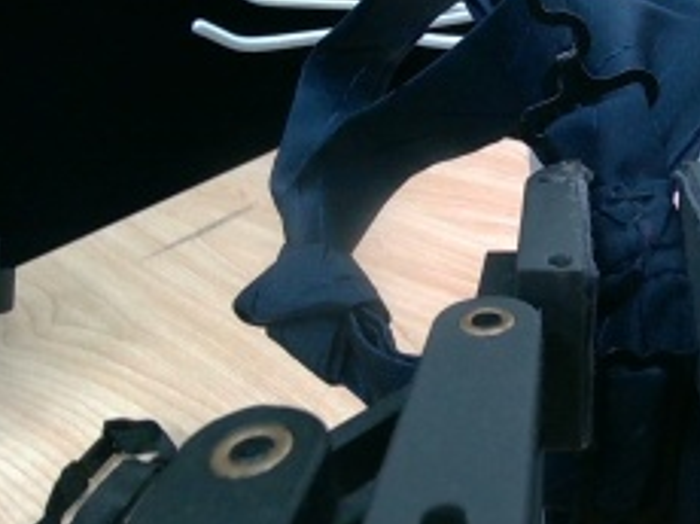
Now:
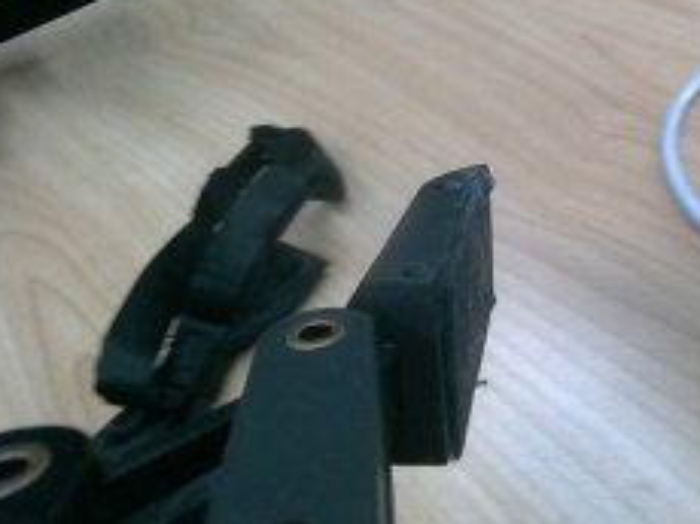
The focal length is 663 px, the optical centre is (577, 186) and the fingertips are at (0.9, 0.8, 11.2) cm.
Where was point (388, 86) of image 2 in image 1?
[229, 372]
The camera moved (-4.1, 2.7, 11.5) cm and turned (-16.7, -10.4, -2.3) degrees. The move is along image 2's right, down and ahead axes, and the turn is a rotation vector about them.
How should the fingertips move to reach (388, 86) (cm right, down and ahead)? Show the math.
In image 1: (229, 372)
Lens distortion: small
Without the rotation = (229, 372) rotated by (16.7, 10.4, 2.3) degrees = (377, 157)
Shift in y = 157 - 86 = 71 px
Pixels from centre = 157 - 186 = -29 px
Depth = (focal length * move down - pixels from centre * move ahead) / shift = (663 * 2.7 - (-29) * 11.5) / 71 = (1790.1 - (-333.5)) / 71 = 2123.6 / 71 = 29.9 cm
Right of the camera = (x - centre x) * depth / focal length = (388 - 577) * 29.9 / 663 = -8.5 cm
Down from the camera = (y - centre y) * depth / focal length = (86 - 186) * 29.9 / 663 = -4.5 cm
From the fingertips = (right, down, depth) - fingertips = (-8.5, -4.5, 29.9) - (0.9, 0.8, 11.2) = (-9.4, -5.3, 18.7) cm
Between the fingers? no
